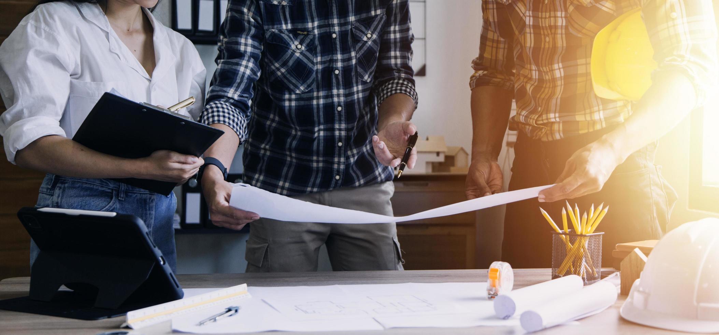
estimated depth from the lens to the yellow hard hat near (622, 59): 1.672 meters
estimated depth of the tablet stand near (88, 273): 1.294 meters
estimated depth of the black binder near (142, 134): 1.497 meters
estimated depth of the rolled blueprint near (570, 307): 1.186 meters
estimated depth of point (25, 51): 1.668 meters
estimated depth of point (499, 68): 2.028 meters
